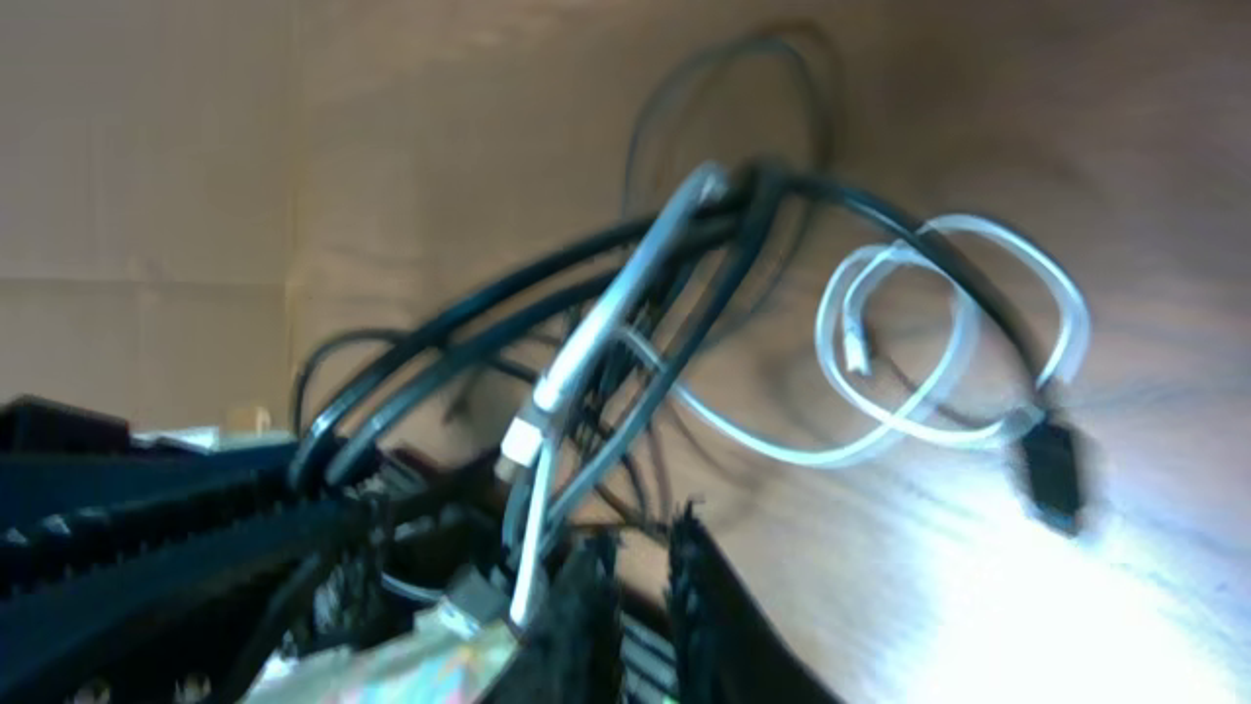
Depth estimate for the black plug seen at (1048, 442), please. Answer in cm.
about 24.6 centimetres
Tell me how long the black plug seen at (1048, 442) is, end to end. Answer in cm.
about 4.4 centimetres
